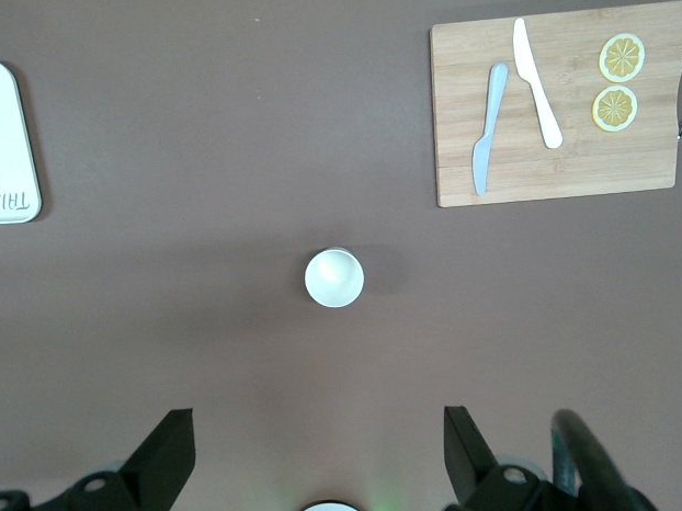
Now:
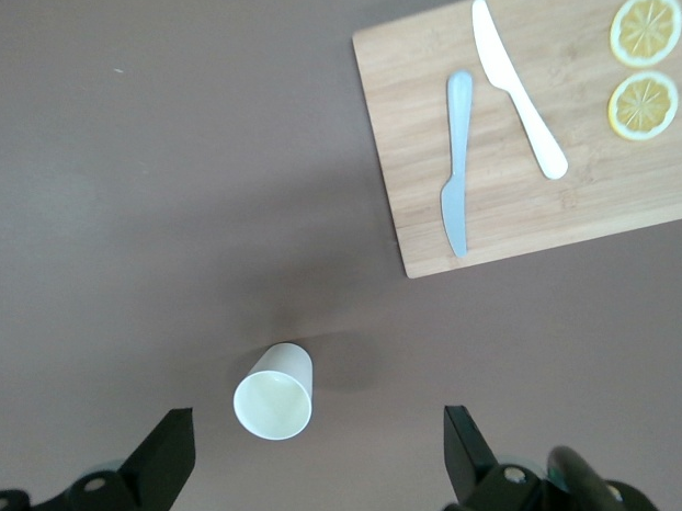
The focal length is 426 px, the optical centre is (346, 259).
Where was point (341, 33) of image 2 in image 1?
[423, 24]
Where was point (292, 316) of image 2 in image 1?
[348, 226]
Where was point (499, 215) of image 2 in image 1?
[511, 169]
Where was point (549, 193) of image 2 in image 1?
[547, 159]
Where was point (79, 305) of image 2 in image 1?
[181, 194]
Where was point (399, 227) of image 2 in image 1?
[440, 167]
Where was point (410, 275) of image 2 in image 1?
[442, 204]
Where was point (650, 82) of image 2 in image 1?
[621, 93]
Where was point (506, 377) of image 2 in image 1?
[497, 296]
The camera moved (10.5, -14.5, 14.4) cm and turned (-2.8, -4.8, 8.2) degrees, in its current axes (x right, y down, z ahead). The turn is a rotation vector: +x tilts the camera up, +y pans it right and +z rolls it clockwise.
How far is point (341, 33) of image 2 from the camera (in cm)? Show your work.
Match in image 1: (423, 24)
Lens distortion: small
Without the rotation = (423, 24) rotated by (2.8, 4.8, -8.2) degrees = (426, -20)
Shift in x = 426 − 341 = 85 px
Pixels from centre = 426 − 346 = 80 px
Depth = (focal length × move right − pixels from centre × move ahead) / shift = (426 × 10.5 − 80 × 14.4) / 85 = (4473 − 1152) / 85 = 3321 / 85 = 39.1 cm
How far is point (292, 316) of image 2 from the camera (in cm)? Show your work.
Match in image 1: (348, 226)
Lens distortion: small
Without the rotation = (348, 226) rotated by (2.8, 4.8, -8.2) degrees = (377, 202)
Shift in y = 202 − 316 = -114 px
Pixels from centre = 202 − 259 = -57 px
Depth = (focal length × move down − pixels from centre × move ahead) / shift = (426 × (-14.5) − (-57) × 14.4) / (-114) = (-6177 − (-820.8)) / (-114) = -5356.2 / (-114) = 47.0 cm
